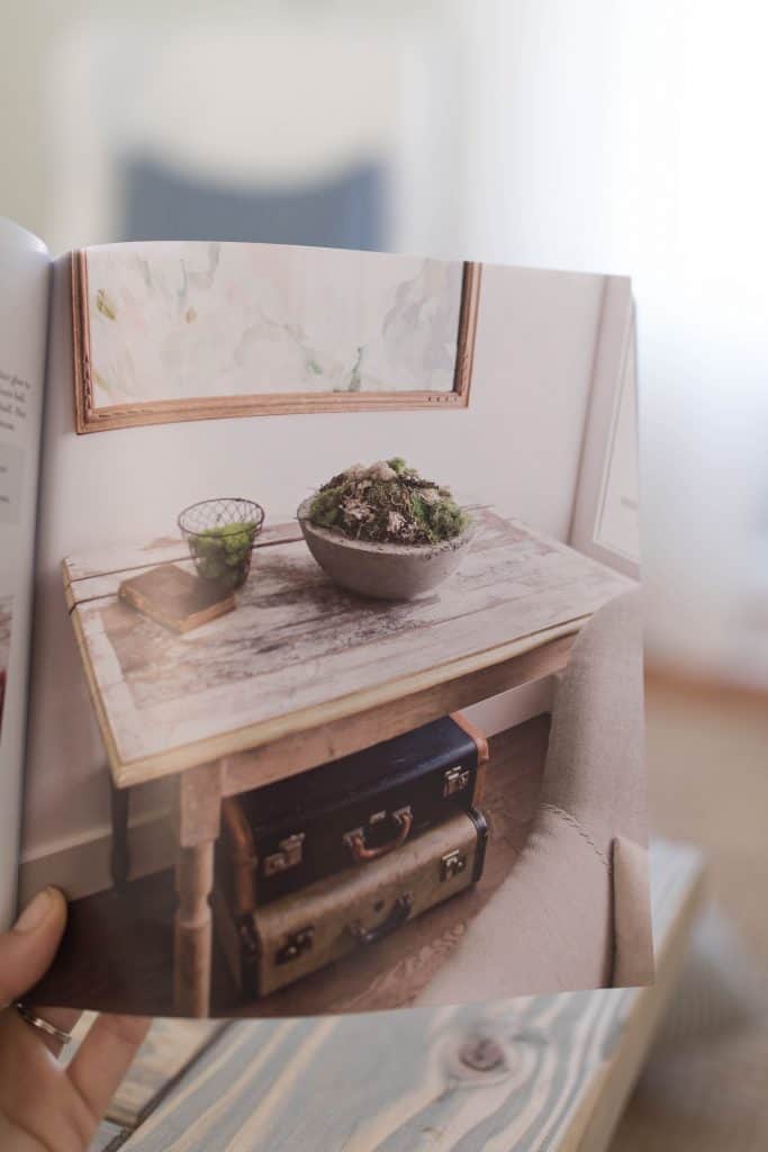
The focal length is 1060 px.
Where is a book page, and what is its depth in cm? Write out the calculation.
Location: (319, 640)
Edge pixels: (301, 260), (342, 1009)
Apparent span = √((342 − 301)² + (1009 − 260)²) = 750 px
Physical span ≈ 24.5 cm
Depth = focal length × physical span / apparent span = 1060 × 24.5 / 750 = 34.6 cm
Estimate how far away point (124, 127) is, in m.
0.47
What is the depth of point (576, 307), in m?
0.38
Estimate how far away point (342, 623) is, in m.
0.34
